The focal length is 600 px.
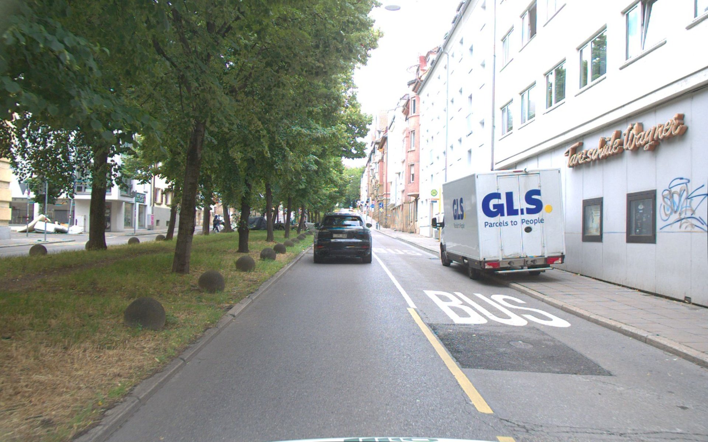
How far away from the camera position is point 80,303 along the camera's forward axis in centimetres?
829

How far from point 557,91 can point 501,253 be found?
675cm

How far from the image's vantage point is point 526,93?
72.2 ft

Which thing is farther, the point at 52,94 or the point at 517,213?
the point at 517,213

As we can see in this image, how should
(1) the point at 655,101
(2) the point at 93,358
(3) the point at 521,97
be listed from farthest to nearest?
(3) the point at 521,97 > (1) the point at 655,101 > (2) the point at 93,358

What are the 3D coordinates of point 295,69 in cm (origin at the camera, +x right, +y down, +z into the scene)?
(-119, -262, 1103)

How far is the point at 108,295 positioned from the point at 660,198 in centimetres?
1091

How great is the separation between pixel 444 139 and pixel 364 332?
34.5 metres

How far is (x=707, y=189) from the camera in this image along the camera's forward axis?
10905mm

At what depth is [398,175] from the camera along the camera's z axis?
7175 cm

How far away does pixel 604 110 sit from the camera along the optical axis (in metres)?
15.2

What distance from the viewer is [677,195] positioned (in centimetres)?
1183

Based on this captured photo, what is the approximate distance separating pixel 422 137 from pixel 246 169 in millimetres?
35685

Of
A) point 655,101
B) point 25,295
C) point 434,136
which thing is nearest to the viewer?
point 25,295

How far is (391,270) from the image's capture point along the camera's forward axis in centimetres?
1801

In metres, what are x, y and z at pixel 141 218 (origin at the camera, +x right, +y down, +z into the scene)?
(-20.50, 0.13, 55.85)

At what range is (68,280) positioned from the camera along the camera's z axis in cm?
1061

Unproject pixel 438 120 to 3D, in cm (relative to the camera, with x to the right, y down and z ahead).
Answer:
(599, -699, 4497)

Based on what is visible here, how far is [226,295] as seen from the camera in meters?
10.4

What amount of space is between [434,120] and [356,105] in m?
12.4

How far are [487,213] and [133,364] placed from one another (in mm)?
10827

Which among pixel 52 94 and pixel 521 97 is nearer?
pixel 52 94
